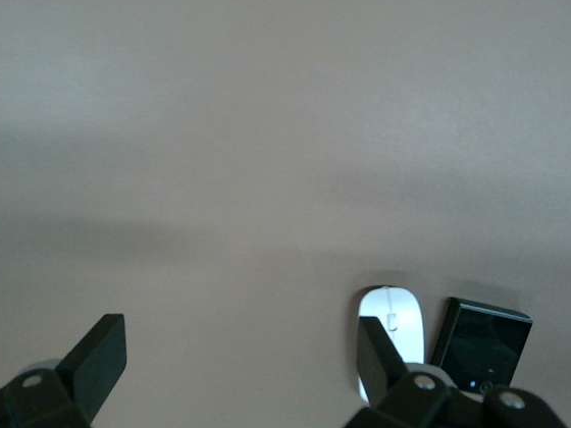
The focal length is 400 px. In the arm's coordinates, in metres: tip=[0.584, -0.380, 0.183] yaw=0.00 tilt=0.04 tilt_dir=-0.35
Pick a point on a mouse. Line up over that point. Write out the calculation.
Mouse: pixel (393, 306)
Spot straight below the gripper: (246, 237)
Offset right in the picture ~ 0.126 m
Offset up in the picture ~ -0.061 m
Picture right, in the arm's axes = (cos(yaw), sin(yaw)) = (cos(0.00), sin(0.00)) = (1.000, 0.000)
Picture up, in the arm's axes = (-sin(yaw), cos(yaw)) = (0.000, 1.000)
Move = offset right * picture right + offset up * picture up = 0.126 * (1.000, 0.000) + (-0.061) * (0.000, 1.000) = (0.126, -0.061) m
New position = tip + move = (0.584, -0.380) + (0.126, -0.061) = (0.710, -0.441) m
Distance to move = sqrt(0.126**2 + (-0.061)**2) = 0.140 m
Lined up before moving (within 0.02 m)? 0.140 >= 0.02, so no
